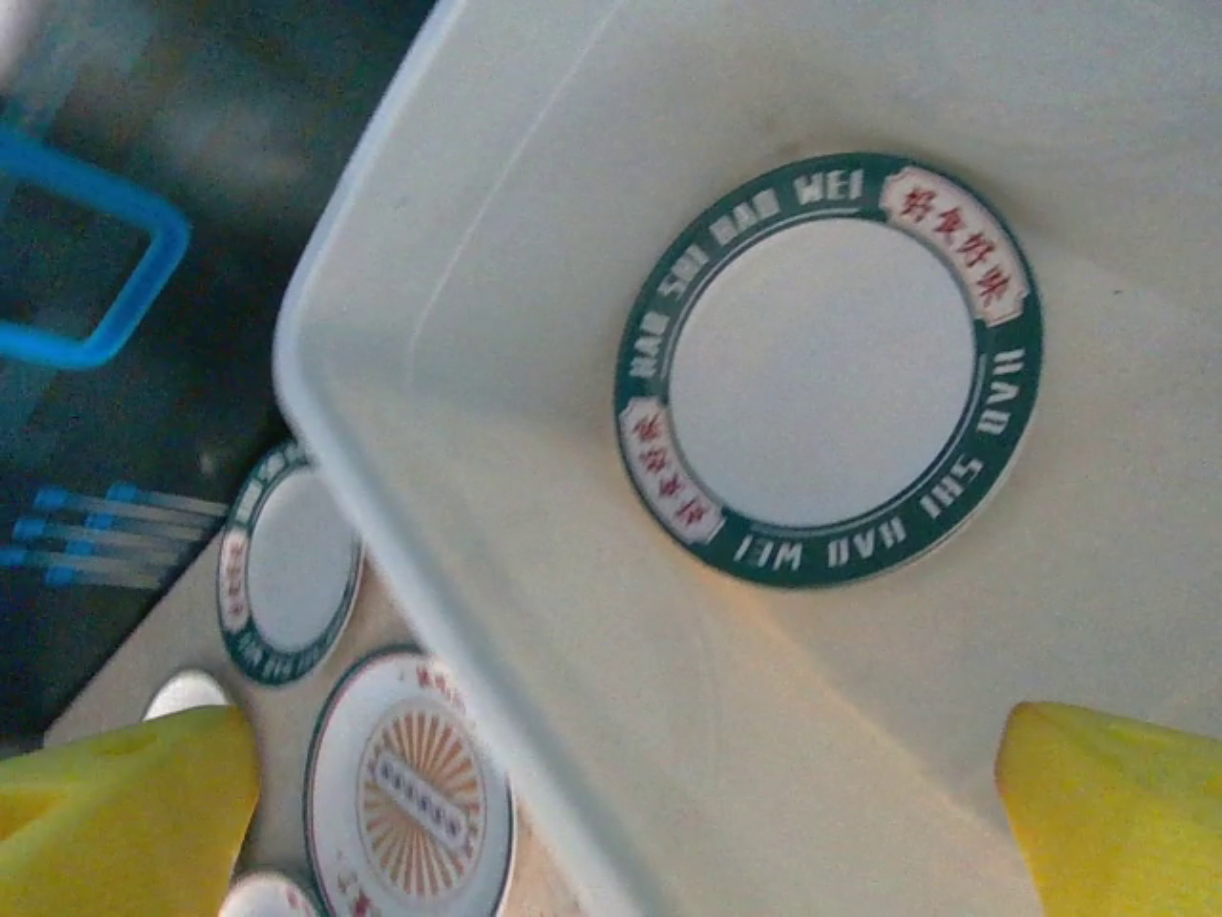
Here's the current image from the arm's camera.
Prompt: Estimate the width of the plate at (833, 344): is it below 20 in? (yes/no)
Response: Yes

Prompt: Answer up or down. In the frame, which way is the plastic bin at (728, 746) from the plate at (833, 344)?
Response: down

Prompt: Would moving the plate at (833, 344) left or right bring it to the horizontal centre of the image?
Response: left

